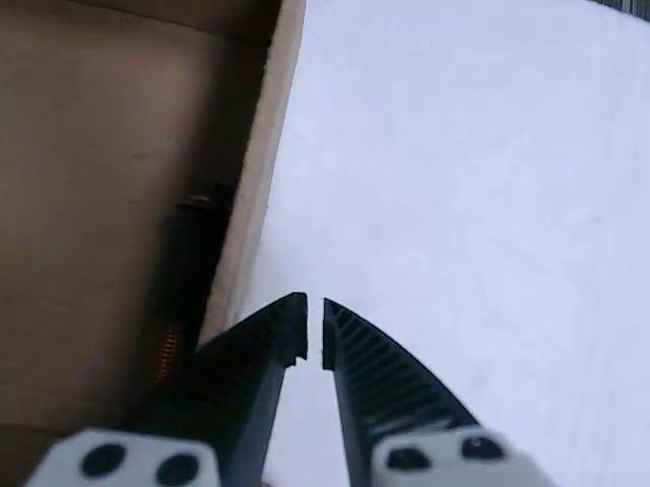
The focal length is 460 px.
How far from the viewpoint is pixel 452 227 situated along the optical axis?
171mm

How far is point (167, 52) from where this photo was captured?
0.551 feet

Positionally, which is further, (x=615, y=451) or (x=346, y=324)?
(x=615, y=451)

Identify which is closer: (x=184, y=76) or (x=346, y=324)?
(x=346, y=324)

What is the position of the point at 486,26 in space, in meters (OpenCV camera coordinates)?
(0.063, -0.090, 0.190)

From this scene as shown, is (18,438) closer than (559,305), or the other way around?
(18,438)

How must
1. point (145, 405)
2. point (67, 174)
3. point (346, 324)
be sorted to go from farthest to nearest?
point (67, 174)
point (346, 324)
point (145, 405)

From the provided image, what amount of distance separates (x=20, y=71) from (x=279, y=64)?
0.107 metres

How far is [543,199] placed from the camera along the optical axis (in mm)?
177

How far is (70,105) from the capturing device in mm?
160

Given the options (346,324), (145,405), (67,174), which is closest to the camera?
(145,405)

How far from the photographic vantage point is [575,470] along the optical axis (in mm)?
158

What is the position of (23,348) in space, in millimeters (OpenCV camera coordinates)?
(-97, 33, 142)

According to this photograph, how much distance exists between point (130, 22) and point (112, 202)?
0.225 ft

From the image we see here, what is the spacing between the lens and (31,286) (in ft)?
0.481

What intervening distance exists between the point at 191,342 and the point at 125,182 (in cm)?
5.9

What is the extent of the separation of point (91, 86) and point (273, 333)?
11.6cm

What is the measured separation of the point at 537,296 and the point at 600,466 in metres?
0.062

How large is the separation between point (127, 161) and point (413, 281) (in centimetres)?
10.9

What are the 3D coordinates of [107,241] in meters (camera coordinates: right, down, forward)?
(-0.075, -0.001, 0.152)

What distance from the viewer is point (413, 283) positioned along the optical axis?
0.540 ft

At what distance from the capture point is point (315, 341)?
0.515 ft

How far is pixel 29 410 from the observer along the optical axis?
13.9cm
